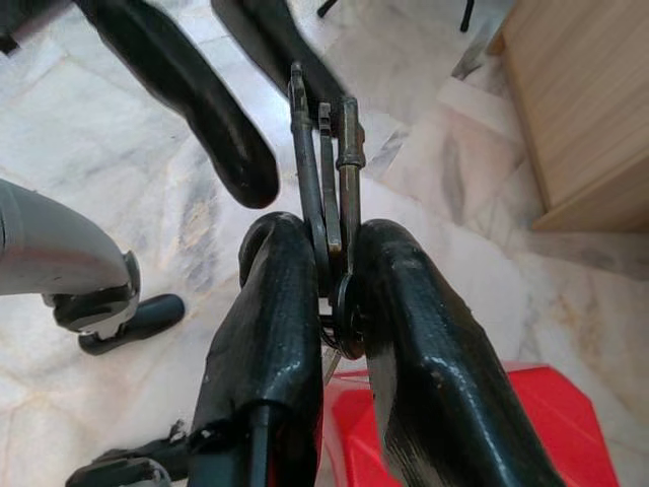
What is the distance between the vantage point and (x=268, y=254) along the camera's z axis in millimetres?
75

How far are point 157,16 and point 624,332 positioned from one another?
111.4 cm

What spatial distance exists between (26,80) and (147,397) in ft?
2.59

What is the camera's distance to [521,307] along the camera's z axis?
0.91 metres

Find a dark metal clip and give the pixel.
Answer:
[322,152]

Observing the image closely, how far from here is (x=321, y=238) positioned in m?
0.09

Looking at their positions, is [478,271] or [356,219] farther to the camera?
[478,271]

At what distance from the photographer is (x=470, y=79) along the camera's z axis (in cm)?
111.5

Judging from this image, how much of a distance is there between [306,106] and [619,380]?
1062 mm

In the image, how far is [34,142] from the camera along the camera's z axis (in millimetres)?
898

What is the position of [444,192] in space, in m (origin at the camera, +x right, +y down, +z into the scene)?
(0.292, -0.116, 0.982)

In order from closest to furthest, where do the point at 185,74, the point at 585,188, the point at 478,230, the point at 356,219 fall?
the point at 356,219
the point at 185,74
the point at 585,188
the point at 478,230

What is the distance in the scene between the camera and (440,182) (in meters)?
0.99

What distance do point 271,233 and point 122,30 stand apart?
88 millimetres

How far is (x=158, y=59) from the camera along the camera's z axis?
0.12 metres

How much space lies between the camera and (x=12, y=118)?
913 mm

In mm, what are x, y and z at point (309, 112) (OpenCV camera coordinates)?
(-4, -37, 117)

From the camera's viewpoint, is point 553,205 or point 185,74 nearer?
point 185,74
